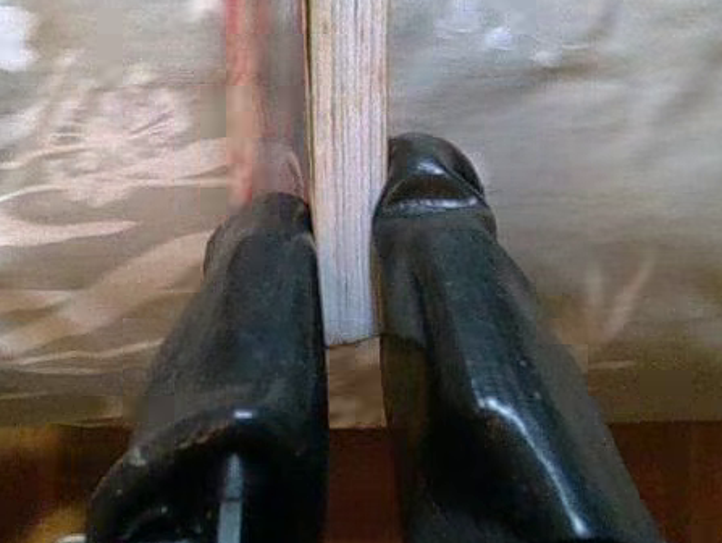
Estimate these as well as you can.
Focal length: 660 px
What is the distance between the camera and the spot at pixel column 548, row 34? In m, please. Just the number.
0.312
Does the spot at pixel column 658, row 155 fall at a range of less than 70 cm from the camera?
yes
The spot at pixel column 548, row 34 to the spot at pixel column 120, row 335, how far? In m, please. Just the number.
0.247
